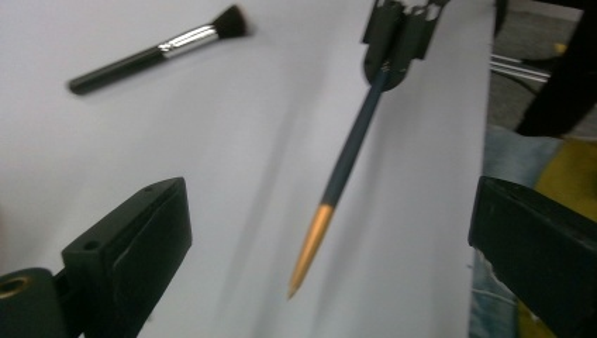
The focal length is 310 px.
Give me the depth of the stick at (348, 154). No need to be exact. About 5 inches
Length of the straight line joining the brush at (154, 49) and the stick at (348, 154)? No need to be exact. About 8 inches
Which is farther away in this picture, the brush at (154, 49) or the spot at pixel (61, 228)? The brush at (154, 49)
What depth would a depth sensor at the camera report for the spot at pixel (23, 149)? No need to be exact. About 8 inches
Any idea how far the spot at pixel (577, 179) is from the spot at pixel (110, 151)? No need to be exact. About 15 inches
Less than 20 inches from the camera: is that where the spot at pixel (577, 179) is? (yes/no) Yes
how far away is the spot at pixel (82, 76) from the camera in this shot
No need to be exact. About 9 inches
